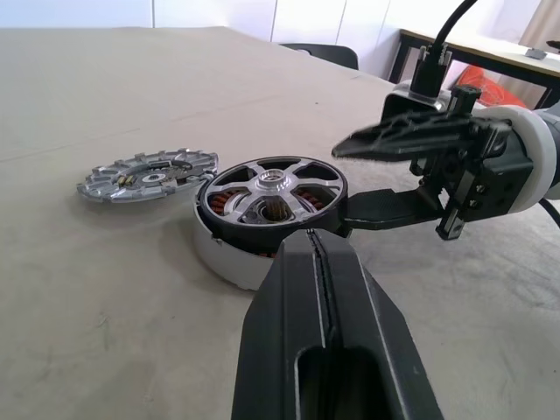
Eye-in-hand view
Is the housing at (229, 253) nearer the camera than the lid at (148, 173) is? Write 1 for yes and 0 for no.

1

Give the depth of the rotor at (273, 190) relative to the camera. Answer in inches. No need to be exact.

7 inches, roughly.

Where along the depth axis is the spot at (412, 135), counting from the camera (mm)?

I'd say 170 millimetres.

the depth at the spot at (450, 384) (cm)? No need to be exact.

It's roughly 14 centimetres from the lens.

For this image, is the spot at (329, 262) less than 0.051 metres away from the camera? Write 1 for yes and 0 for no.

0

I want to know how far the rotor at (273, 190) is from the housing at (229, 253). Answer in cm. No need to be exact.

Just about 4 centimetres.

